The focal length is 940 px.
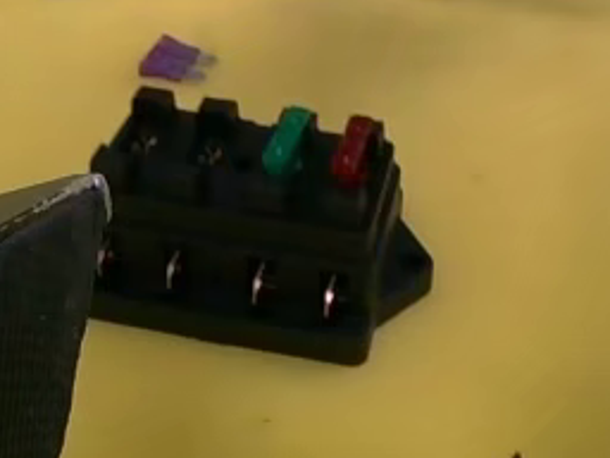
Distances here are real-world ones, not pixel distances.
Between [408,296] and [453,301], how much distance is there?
1.4 centimetres

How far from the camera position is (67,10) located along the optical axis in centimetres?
30.4

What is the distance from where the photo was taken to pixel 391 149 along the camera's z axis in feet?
0.63

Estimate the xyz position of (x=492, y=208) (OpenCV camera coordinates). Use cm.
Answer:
(4.6, -0.5, 23.2)

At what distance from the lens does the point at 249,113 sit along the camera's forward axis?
0.26 m

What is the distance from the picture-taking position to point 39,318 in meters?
0.09

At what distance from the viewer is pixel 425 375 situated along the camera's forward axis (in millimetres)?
193

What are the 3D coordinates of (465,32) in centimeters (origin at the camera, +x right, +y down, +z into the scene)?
(5.1, -6.2, 29.5)

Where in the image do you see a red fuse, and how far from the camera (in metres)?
(353,151), 0.183 metres

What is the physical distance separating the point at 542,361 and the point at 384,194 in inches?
1.88

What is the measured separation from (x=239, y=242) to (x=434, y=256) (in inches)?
2.21

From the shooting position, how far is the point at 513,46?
0.29 meters

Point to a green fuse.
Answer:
(284, 141)

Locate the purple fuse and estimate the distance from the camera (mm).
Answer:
(170, 58), 278 mm

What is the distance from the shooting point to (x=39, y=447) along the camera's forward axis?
0.279 ft

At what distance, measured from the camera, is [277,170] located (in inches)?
7.24

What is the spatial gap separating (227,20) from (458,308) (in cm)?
13.4
